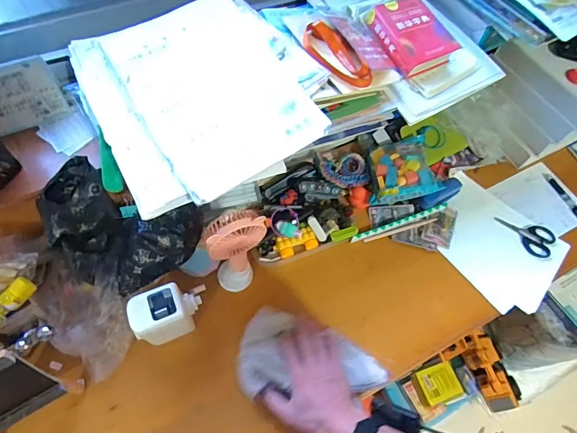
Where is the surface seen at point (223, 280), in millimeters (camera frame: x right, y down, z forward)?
(-117, 115, 683)

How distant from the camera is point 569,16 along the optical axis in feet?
2.009

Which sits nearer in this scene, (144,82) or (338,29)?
(144,82)

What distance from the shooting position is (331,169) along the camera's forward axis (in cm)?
78.1

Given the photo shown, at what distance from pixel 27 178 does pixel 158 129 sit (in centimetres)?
22.2

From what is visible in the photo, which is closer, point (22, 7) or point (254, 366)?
point (254, 366)

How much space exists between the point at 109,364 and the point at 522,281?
752 mm

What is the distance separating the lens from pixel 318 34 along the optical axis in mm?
582

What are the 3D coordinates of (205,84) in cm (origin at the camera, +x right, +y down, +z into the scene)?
(-11.9, -19.0, 54.3)

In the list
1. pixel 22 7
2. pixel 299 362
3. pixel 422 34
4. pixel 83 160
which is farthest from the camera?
pixel 22 7

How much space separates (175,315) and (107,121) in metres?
0.290

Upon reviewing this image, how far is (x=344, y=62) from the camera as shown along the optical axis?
58.4 centimetres

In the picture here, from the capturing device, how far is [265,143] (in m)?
0.511

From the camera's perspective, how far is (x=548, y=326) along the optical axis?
94.1cm

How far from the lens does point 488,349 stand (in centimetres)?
111.8

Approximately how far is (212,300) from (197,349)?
0.273ft

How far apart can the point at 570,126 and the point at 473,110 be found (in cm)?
17.5

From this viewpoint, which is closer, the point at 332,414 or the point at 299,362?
the point at 332,414

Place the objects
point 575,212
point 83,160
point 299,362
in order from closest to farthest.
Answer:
point 83,160 → point 299,362 → point 575,212

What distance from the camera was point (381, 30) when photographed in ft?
2.102

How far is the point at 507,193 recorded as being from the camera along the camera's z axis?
81.5 centimetres

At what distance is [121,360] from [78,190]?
0.962ft

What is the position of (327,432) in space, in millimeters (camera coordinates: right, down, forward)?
(52, 287, 505)
